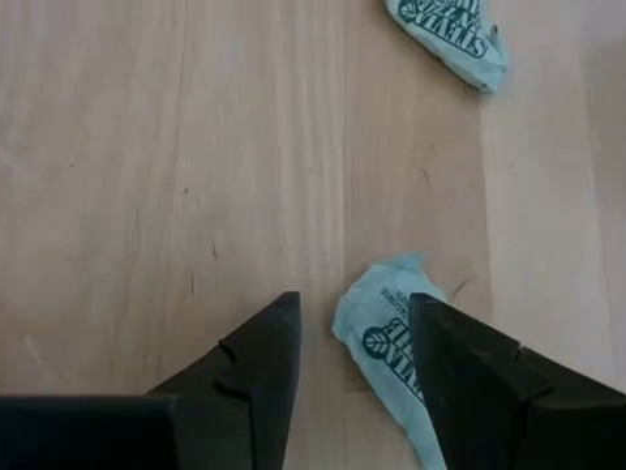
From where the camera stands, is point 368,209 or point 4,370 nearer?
point 4,370

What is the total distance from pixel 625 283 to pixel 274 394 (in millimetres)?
136

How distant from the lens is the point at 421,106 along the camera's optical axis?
0.429 feet

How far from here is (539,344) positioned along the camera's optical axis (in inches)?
5.15

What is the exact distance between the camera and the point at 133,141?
0.10 m

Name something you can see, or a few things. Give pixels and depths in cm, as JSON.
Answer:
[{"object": "crumpled sachet", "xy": [385, 342], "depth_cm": 11.2}]

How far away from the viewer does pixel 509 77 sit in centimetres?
14.3

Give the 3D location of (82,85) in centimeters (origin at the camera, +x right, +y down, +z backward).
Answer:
(-5.7, -3.7, -10.3)

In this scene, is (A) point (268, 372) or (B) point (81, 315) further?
(B) point (81, 315)

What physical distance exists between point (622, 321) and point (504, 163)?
0.224 feet

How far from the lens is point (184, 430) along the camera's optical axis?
3.6 cm

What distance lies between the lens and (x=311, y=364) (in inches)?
4.30

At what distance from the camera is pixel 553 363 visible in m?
0.07

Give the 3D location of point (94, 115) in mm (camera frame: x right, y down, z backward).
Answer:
(-54, -29, -103)

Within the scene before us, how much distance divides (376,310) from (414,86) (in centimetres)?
7.0

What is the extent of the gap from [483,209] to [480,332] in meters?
0.06

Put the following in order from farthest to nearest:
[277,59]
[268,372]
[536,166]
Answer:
[536,166], [277,59], [268,372]

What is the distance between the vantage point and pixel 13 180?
96mm
